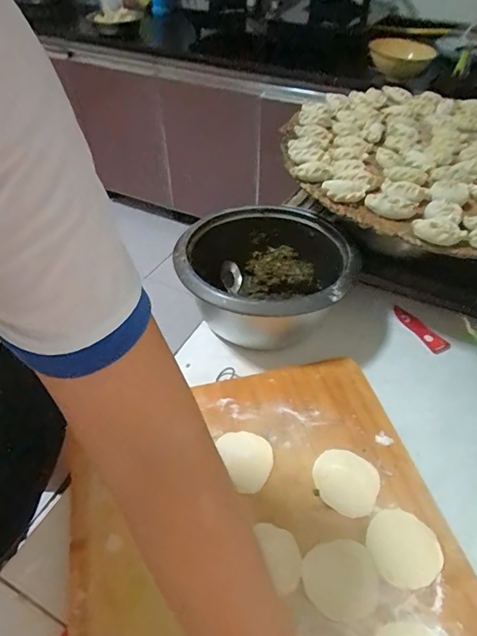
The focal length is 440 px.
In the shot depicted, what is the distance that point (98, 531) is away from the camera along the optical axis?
437mm

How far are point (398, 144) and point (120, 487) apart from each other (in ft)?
2.142

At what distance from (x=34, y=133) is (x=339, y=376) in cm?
46.4

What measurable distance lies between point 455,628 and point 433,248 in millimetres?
391

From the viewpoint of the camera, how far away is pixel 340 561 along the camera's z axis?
418 mm

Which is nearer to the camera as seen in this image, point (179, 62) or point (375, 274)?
point (375, 274)

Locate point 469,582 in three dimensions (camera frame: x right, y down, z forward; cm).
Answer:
(21.1, 24.1, 40.0)

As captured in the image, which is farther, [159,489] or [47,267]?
[159,489]

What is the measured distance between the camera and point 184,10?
182.2 cm

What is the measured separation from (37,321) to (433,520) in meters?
0.425

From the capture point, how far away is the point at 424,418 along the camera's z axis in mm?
565

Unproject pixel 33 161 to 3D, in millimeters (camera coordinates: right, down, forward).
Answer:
(-93, -71, 200)

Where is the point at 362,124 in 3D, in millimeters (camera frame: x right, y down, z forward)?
(206, -322, 728)

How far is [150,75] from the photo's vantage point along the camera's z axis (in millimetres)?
1918

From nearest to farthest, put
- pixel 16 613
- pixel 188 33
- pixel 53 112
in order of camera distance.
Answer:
1. pixel 53 112
2. pixel 16 613
3. pixel 188 33

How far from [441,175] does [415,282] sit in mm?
163

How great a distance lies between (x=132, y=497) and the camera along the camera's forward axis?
279 mm

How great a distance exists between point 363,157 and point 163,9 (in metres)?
1.709

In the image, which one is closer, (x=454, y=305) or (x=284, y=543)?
(x=284, y=543)

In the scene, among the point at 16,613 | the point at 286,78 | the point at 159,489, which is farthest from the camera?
the point at 286,78

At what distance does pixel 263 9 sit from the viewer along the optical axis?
150.6 cm

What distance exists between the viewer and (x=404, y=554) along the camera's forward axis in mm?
419

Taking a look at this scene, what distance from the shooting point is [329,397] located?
1.812 ft
